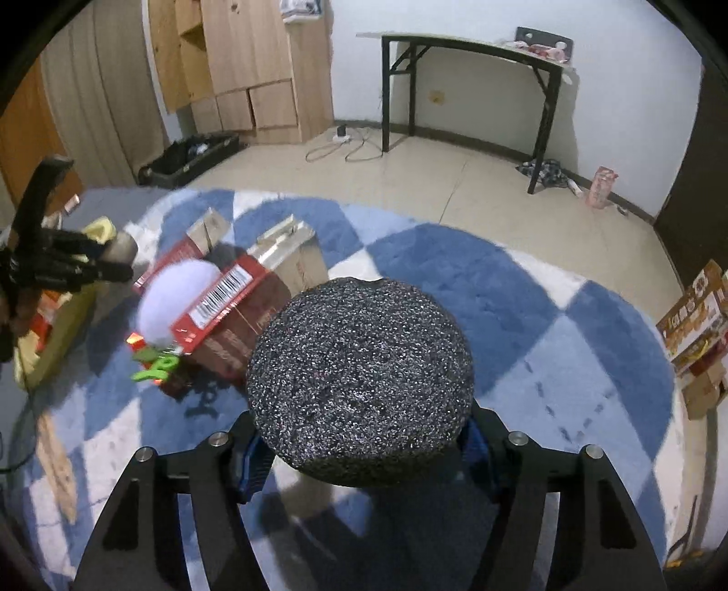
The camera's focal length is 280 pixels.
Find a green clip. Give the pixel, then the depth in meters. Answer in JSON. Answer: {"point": [155, 364], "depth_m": 0.12}
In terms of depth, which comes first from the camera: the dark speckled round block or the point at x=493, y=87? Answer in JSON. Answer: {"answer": "dark speckled round block"}
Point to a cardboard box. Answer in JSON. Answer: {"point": [291, 255]}
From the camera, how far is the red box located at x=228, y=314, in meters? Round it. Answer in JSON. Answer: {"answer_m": 0.11}
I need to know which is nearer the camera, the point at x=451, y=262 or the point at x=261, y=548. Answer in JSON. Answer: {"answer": "point at x=261, y=548"}
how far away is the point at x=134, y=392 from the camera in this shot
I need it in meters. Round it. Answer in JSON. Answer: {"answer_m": 0.15}
